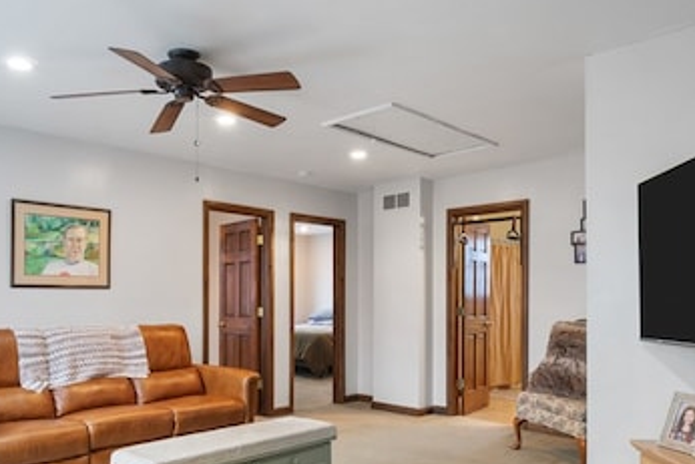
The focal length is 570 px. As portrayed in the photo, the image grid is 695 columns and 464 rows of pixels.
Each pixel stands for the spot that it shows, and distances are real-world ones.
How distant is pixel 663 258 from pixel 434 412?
3618 millimetres

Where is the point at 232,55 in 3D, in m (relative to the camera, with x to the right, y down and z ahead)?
(-0.60, -0.88, 2.97)

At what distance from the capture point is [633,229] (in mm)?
2893

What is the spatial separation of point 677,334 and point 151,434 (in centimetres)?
301

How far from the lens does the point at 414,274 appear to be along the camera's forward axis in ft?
19.3

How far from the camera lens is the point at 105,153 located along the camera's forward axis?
4534mm

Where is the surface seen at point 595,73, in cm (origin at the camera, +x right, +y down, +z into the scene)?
(121, -77, 308)

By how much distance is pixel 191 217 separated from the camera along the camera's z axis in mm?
5087

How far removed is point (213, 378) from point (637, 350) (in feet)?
9.68

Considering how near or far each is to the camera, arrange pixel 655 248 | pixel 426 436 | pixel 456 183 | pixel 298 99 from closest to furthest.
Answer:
pixel 655 248 → pixel 298 99 → pixel 426 436 → pixel 456 183

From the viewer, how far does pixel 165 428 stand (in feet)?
11.9

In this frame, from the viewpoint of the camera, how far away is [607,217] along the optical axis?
2.98 m

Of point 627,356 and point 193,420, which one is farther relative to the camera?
point 193,420

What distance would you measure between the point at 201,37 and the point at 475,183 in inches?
144

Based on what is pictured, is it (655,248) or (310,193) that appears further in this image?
(310,193)

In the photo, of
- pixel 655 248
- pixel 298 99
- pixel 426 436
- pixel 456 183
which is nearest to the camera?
pixel 655 248

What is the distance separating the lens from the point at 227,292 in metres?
6.19

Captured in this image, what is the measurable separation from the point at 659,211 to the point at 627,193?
0.95 feet

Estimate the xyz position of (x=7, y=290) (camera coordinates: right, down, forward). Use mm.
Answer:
(-2453, 420, 3876)

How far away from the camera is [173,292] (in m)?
4.87

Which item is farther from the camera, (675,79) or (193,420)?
(193,420)

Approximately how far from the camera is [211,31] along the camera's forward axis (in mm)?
2699

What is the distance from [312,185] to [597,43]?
364 centimetres
